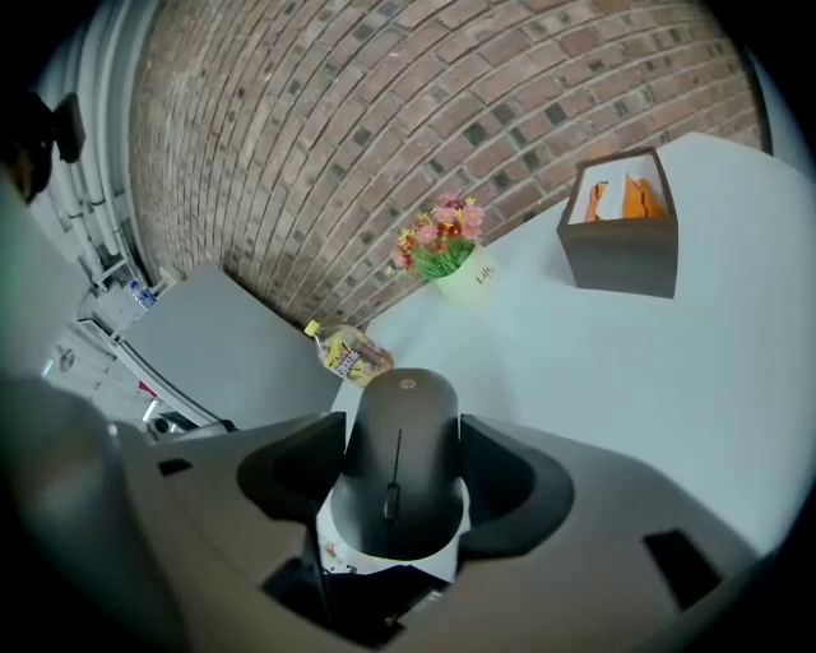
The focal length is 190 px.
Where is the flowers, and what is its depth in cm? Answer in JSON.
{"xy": [446, 242], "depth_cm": 31.2}
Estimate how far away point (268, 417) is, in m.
0.620
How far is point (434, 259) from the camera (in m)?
0.339
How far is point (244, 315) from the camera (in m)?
0.692
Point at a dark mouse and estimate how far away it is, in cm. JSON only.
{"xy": [398, 480], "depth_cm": 6.2}
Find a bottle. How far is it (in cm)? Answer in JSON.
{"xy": [343, 355], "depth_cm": 37.6}
